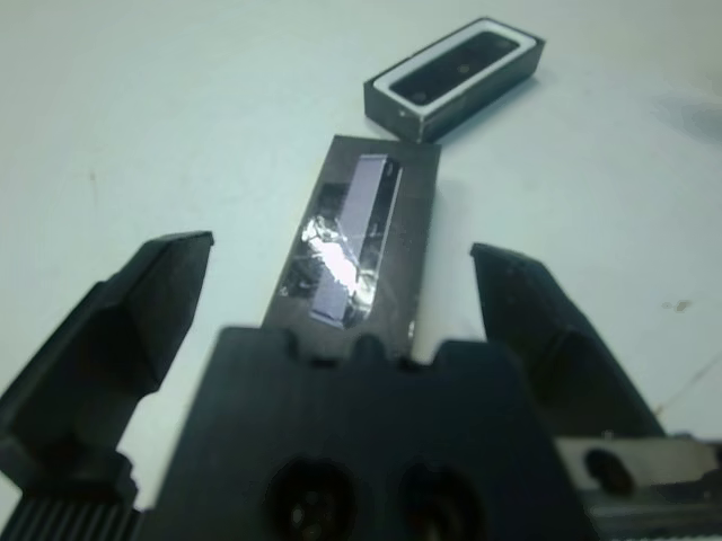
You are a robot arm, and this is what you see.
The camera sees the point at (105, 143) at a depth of 221 millimeters.
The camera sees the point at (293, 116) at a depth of 216 millimeters.
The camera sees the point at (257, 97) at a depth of 229 millimeters.
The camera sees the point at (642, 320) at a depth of 131 millimeters.
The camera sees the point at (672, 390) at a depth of 119 millimeters.
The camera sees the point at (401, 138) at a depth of 193 millimeters.
